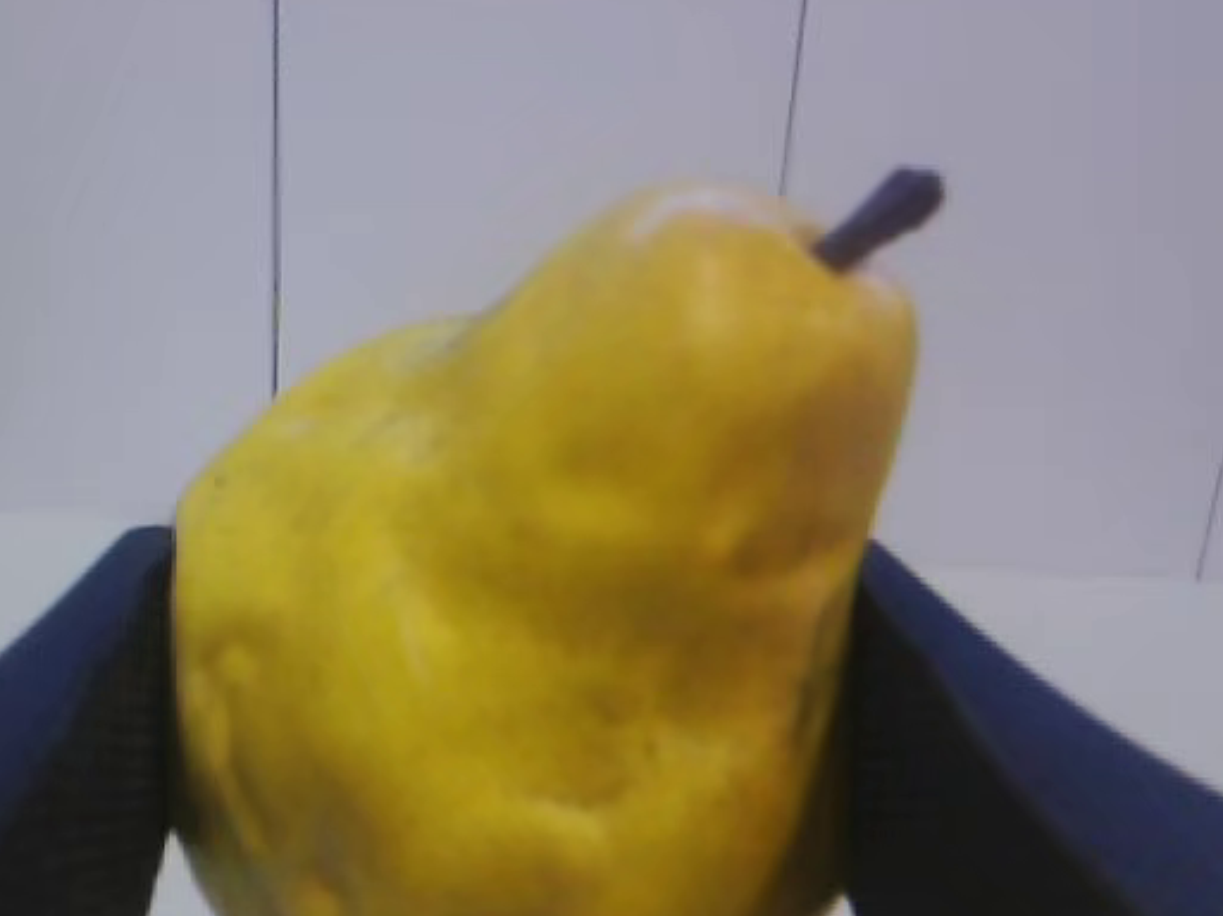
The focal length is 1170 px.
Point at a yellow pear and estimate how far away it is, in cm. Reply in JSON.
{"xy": [516, 576], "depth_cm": 8.6}
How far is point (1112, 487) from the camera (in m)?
0.975
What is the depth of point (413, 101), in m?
0.862
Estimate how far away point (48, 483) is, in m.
0.972
